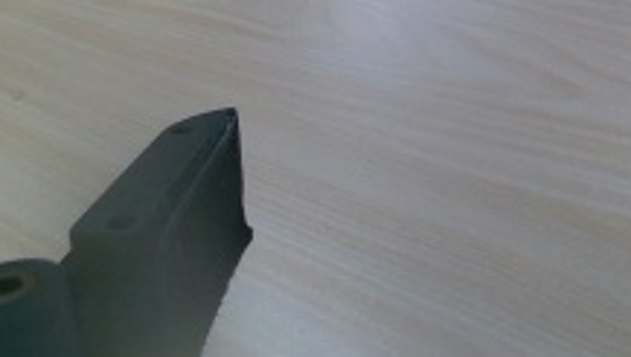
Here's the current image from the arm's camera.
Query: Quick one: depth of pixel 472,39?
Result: 246 millimeters
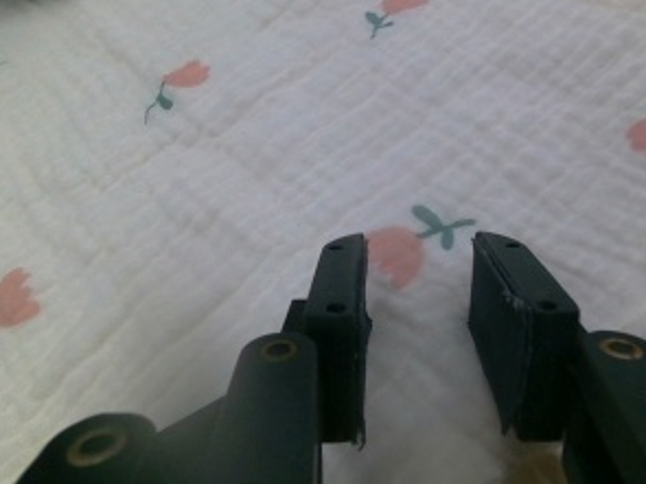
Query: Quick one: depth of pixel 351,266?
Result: 84 millimeters
